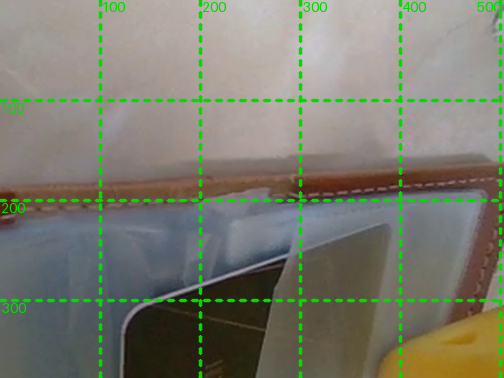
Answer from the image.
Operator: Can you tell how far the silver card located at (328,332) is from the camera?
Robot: Approx. 4.5 inches
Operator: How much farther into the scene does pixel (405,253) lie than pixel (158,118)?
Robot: Approx. 1.5 inches
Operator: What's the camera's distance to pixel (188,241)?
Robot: Approx. 3.6 inches
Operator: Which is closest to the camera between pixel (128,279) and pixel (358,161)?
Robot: Pixel (128,279)
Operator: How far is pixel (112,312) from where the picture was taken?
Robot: Approx. 3.3 inches
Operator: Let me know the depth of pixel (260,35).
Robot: Approx. 3.6 inches
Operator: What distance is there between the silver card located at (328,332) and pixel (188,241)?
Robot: Approx. 1.4 inches
